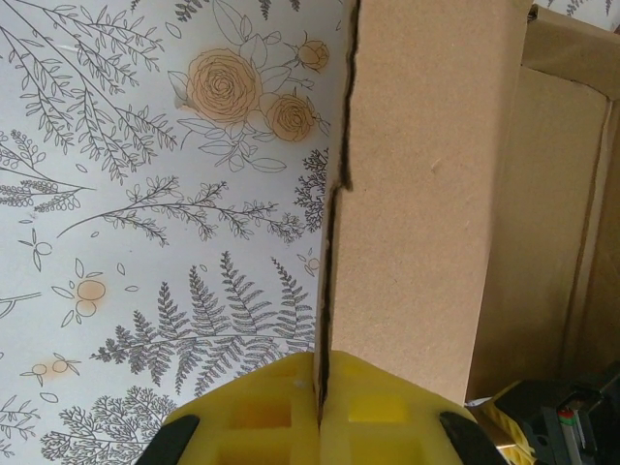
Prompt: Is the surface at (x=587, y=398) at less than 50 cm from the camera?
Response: Yep.

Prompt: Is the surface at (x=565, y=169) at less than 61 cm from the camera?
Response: Yep.

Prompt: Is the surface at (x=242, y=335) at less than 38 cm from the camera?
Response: Yep.

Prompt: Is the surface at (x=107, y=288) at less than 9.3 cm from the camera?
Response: Nope.

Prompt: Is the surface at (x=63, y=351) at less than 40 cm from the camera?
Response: Yep.

